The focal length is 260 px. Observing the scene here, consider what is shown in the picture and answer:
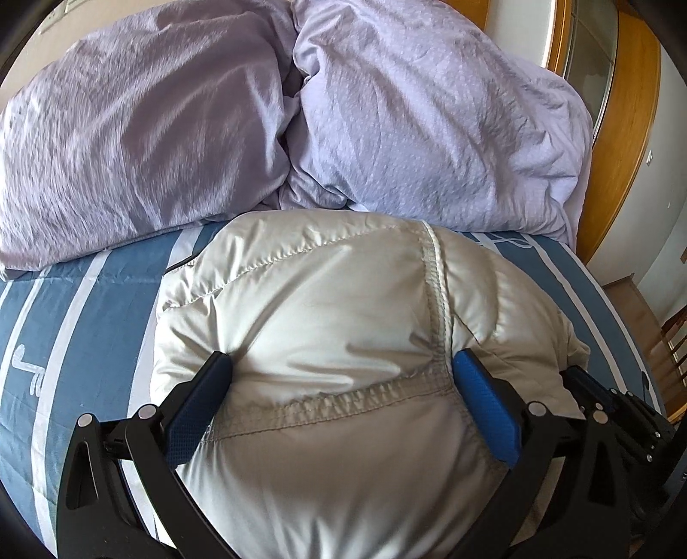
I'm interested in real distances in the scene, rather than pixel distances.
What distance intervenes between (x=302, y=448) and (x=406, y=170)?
273 mm

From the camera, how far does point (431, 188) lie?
0.29m

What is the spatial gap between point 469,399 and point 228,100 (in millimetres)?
320

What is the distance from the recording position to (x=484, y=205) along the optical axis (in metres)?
0.30

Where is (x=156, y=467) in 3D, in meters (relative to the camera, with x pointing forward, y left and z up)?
(0.039, 0.045, -0.046)

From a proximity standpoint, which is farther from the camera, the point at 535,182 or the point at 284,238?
the point at 535,182

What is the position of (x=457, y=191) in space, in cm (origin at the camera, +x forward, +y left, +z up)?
(29.1, -14.2, 10.7)

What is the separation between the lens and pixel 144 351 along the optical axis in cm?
17.0

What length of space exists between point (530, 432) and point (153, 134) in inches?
13.33

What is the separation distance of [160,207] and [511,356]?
33.1cm

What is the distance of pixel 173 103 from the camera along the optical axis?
184mm

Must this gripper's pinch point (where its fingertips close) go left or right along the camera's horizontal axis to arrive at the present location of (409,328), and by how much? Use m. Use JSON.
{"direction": "right", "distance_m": 0.027}

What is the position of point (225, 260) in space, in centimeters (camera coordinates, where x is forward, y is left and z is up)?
(12.0, 5.7, 0.9)

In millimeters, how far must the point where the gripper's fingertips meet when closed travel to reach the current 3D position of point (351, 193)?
223

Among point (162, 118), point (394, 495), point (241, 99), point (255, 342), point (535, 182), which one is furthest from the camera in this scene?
point (535, 182)

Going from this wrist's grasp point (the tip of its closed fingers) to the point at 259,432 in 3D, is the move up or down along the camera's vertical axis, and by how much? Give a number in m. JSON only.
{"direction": "down", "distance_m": 0.026}

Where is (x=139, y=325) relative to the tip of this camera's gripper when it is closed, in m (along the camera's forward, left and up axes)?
(0.055, 0.184, -0.008)

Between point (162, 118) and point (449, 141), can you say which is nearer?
point (162, 118)

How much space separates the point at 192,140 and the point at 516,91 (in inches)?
16.37

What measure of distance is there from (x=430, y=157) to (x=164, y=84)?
0.981 feet

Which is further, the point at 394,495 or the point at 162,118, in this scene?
the point at 162,118

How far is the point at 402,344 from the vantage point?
3.95 inches

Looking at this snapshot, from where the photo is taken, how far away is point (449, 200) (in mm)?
303

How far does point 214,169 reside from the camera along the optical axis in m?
0.24

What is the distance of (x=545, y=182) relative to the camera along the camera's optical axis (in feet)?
1.07

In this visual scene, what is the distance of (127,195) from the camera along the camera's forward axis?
0.20 metres

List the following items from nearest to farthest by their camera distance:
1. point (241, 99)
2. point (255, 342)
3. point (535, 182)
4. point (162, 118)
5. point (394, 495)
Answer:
1. point (394, 495)
2. point (255, 342)
3. point (162, 118)
4. point (241, 99)
5. point (535, 182)
